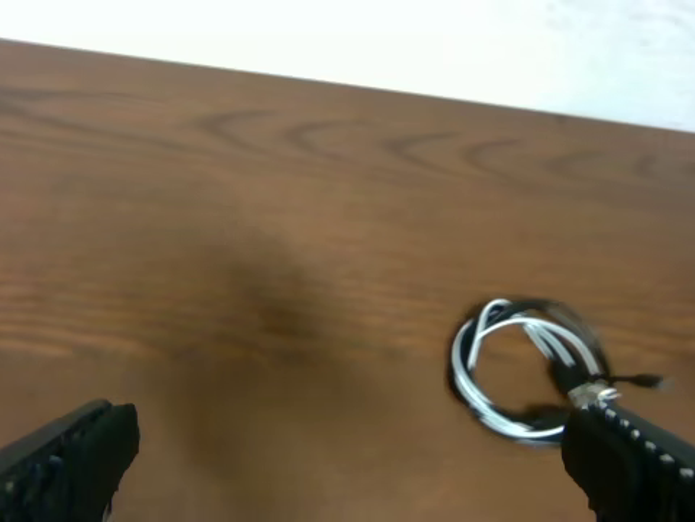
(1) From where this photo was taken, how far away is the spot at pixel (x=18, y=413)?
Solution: 30.1 centimeters
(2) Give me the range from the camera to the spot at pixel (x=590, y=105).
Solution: 62.1 centimeters
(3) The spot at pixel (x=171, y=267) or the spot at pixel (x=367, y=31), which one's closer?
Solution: the spot at pixel (x=171, y=267)
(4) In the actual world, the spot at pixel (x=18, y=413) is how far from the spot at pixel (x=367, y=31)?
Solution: 47.2 centimeters
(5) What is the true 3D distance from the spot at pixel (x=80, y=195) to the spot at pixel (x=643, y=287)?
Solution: 54.5 centimeters
